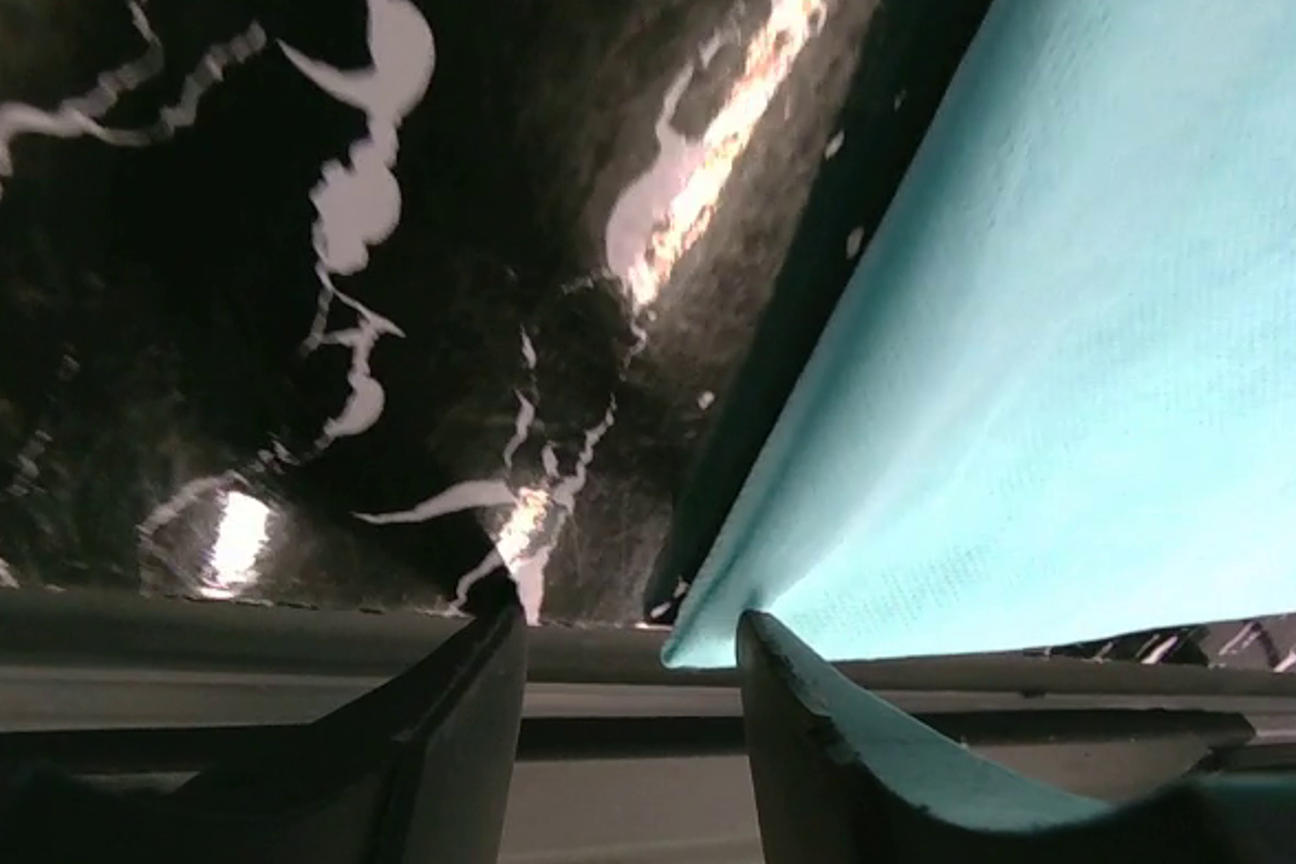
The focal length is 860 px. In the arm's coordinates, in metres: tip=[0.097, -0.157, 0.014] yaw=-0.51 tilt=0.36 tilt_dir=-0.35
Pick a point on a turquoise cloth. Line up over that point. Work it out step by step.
Turquoise cloth: at (1059, 430)
Where the gripper would land: (610, 595)
Error right in the image ≈ 0.080 m
Error up in the image ≈ 0.024 m
Image right, in the arm's axes = (cos(yaw), sin(yaw)) = (cos(-0.51), sin(-0.51)) = (0.873, -0.488)
Image up, in the arm's axes = (-sin(yaw), cos(yaw)) = (0.488, 0.873)
Move = error right · image right + error up · image up = 0.080 · (0.873, -0.488) + 0.024 · (0.488, 0.873) = (0.082, -0.018) m
Target = tip + move = (0.097, -0.157) + (0.082, -0.018) = (0.179, -0.175) m
Distance to move = √(0.082² + (-0.018)²) = 0.084 m
Lined up already (within 0.02 m)? 0.084 ≥ 0.02, so no
